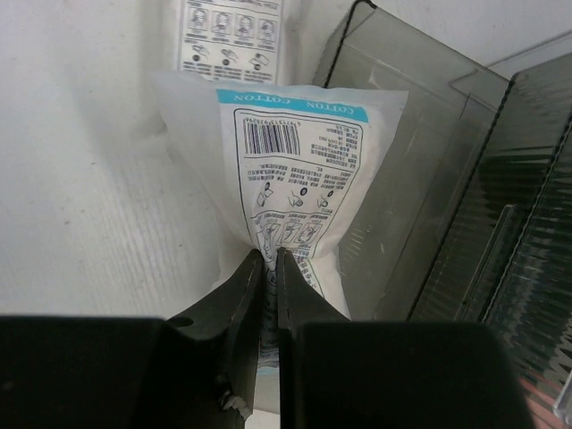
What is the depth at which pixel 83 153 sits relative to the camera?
0.219 meters

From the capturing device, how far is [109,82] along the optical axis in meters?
0.217

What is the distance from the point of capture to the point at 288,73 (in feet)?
0.642

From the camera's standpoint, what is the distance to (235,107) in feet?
0.397

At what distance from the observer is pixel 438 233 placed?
27.1 cm

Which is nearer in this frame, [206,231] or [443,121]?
[206,231]

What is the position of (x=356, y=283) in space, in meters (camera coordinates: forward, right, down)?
(0.264, 0.053, 0.048)

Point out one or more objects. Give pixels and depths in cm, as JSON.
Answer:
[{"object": "cotton sachet", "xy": [295, 152], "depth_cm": 12.3}, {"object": "open grey drawer", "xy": [402, 206], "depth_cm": 26.3}]

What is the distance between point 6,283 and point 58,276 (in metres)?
0.031

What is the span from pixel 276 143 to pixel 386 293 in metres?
0.188

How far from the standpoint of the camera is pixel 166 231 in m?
0.234

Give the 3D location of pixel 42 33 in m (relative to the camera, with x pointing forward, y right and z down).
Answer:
(0.207, -0.146, -0.112)

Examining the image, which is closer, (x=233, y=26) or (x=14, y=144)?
(x=233, y=26)

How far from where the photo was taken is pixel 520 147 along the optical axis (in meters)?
0.181

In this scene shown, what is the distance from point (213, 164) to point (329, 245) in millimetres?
58

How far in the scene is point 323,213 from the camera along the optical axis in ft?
0.448

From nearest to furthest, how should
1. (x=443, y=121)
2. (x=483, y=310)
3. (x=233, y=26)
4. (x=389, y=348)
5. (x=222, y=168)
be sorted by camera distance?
(x=389, y=348) → (x=222, y=168) → (x=483, y=310) → (x=233, y=26) → (x=443, y=121)

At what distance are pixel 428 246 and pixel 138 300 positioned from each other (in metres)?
0.216
